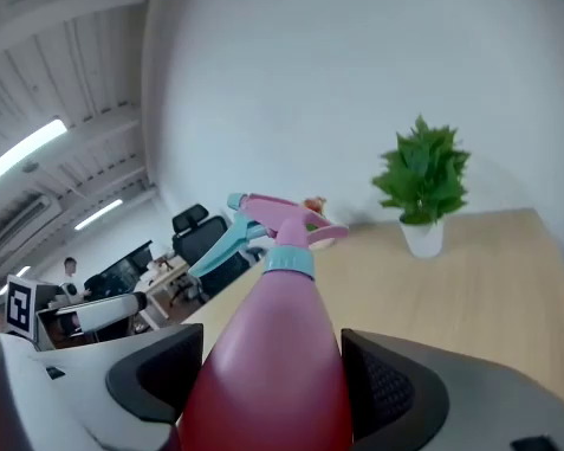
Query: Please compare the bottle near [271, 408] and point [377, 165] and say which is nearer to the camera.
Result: bottle near [271, 408]
